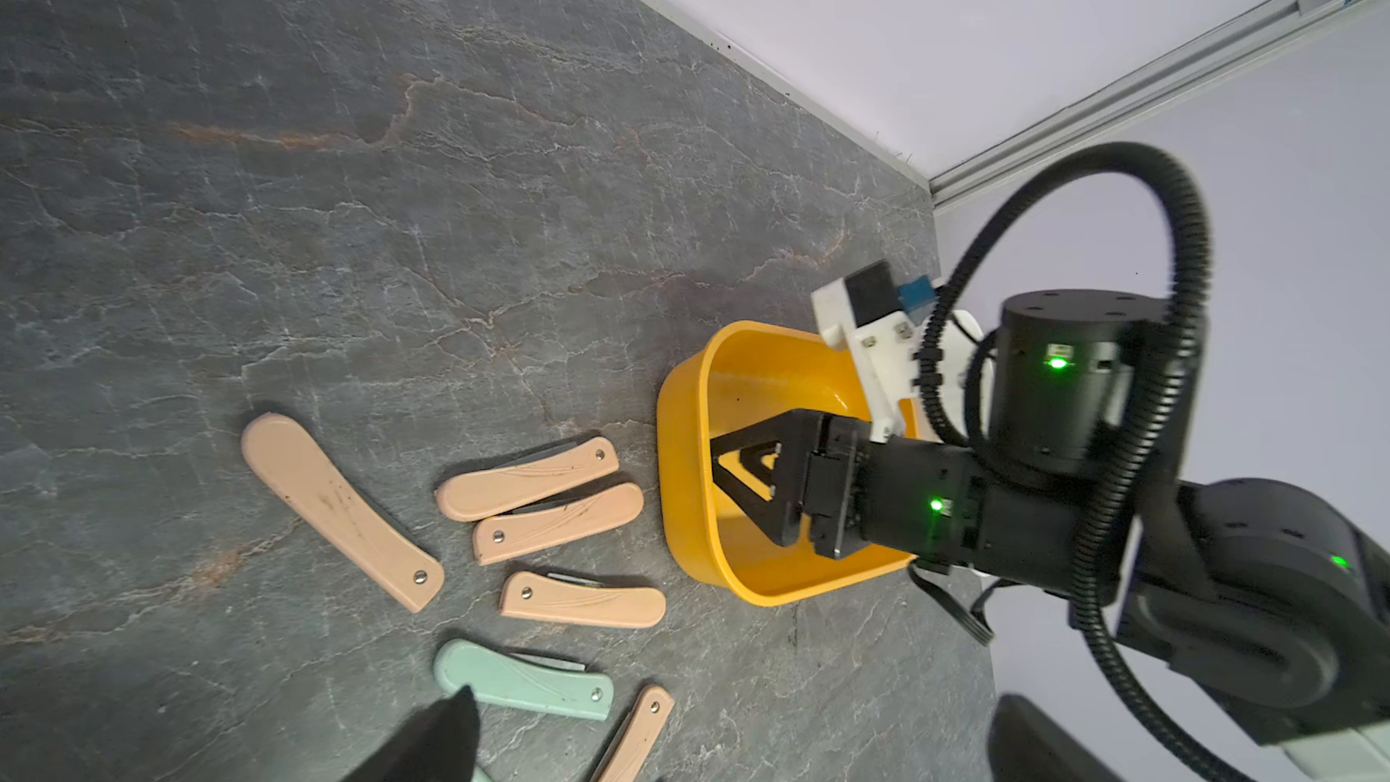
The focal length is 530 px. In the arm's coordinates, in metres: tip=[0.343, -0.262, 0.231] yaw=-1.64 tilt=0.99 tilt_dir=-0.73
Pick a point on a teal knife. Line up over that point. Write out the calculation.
Teal knife: pixel (535, 683)
Spot straight below the gripper: (411, 635)
Offset right in the image ~ 0.058 m
Offset up in the image ~ -0.025 m
Image right, in the arm's axes = (cos(yaw), sin(yaw)) = (cos(-1.64), sin(-1.64)) = (-0.069, -0.998)
Image up, in the arm's axes = (-sin(yaw), cos(yaw)) = (0.998, -0.069)
Move = offset right * image right + offset up * image up = 0.058 * (-0.069, -0.998) + (-0.025) * (0.998, -0.069) = (-0.029, -0.056) m
New position = tip + move = (0.343, -0.262) + (-0.029, -0.056) = (0.314, -0.318) m
Length of the move = sqrt((-0.029)**2 + (-0.056)**2) = 0.063 m
Lined up before moving (within 0.02 m)? 0.063 >= 0.02, so no
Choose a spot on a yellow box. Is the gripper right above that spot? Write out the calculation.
Yellow box: pixel (765, 371)
Spot straight below the gripper: (411, 635)
Offset right in the image ~ 0.224 m
Offset up in the image ~ 0.170 m
Image right, in the arm's axes = (cos(yaw), sin(yaw)) = (cos(-1.64), sin(-1.64)) = (-0.069, -0.998)
Image up, in the arm's axes = (-sin(yaw), cos(yaw)) = (0.998, -0.069)
Move = offset right * image right + offset up * image up = 0.224 * (-0.069, -0.998) + 0.170 * (0.998, -0.069) = (0.154, -0.235) m
New position = tip + move = (0.343, -0.262) + (0.154, -0.235) = (0.497, -0.497) m
Length of the move = sqrt(0.154**2 + (-0.235)**2) = 0.281 m
Lined up (within 0.02 m)? 0.281 >= 0.02, so no
